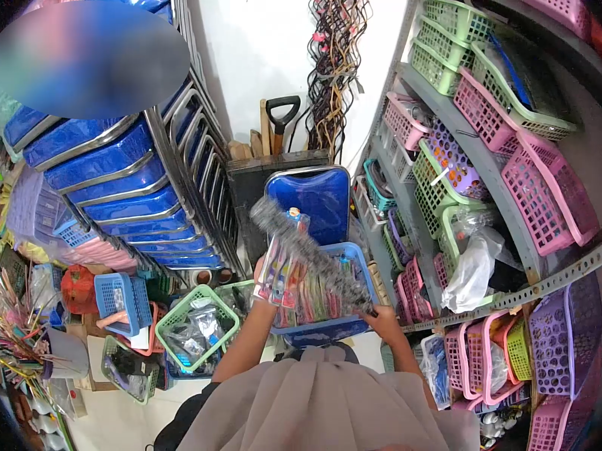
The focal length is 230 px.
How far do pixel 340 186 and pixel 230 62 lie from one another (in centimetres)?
68.1

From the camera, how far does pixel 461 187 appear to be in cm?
56.8

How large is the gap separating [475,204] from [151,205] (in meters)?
1.00

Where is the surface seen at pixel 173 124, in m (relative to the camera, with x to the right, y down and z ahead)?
(-0.288, -0.224, 0.423)

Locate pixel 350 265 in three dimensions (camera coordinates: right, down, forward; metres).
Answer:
(0.205, 0.168, 0.928)

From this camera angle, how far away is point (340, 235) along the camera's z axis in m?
0.99

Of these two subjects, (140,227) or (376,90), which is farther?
(376,90)

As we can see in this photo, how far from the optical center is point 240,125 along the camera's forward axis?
1.04 m

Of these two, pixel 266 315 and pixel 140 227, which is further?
pixel 140 227

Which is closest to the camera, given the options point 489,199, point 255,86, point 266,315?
point 266,315

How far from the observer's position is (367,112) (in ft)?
3.31

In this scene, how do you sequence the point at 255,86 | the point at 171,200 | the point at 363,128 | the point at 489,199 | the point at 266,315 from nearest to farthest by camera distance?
1. the point at 266,315
2. the point at 171,200
3. the point at 489,199
4. the point at 255,86
5. the point at 363,128

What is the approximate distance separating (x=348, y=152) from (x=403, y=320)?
3.295ft

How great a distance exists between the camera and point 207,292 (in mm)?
1161

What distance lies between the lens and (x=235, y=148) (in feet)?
2.95

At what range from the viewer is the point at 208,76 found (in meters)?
0.72

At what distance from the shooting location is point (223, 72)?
76.1cm

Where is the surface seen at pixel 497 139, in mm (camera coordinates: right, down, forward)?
(544, -240, 431)

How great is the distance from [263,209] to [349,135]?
3.028 ft

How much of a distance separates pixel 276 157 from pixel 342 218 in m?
0.38

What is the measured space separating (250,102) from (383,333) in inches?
41.22

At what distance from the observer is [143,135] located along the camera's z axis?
0.33 meters

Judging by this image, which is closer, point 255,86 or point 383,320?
point 383,320
